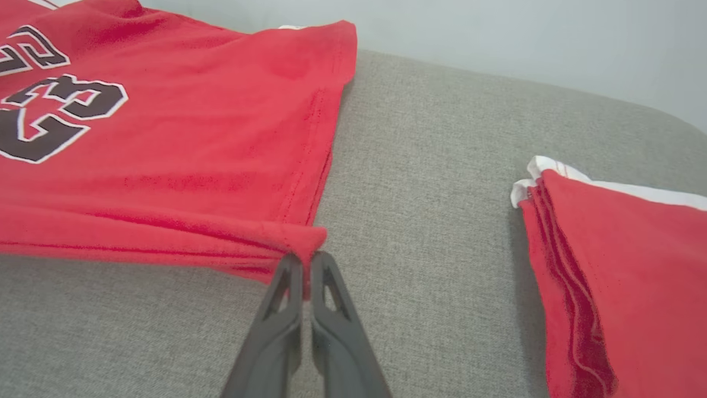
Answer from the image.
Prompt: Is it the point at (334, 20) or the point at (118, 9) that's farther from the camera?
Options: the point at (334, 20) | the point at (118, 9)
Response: the point at (334, 20)

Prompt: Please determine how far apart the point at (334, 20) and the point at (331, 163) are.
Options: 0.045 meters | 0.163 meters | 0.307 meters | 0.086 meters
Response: 0.307 meters

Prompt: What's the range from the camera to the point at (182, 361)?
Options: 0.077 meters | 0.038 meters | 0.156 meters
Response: 0.156 meters

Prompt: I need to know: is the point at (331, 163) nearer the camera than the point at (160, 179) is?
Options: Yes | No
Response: No

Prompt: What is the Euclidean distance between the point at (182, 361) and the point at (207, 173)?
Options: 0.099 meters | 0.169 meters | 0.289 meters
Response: 0.099 meters

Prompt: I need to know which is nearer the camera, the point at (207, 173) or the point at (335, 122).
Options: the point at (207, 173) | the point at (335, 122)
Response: the point at (207, 173)

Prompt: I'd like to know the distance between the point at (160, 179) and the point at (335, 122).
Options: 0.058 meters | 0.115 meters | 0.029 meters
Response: 0.115 meters

